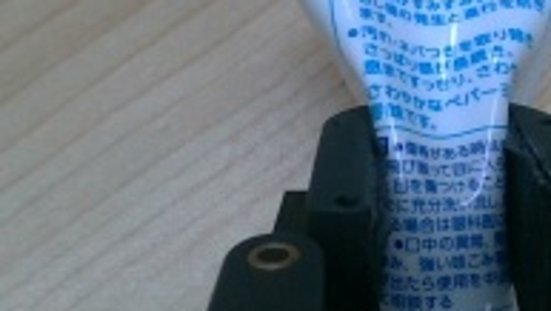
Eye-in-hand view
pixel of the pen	not visible
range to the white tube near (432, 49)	9.3 cm
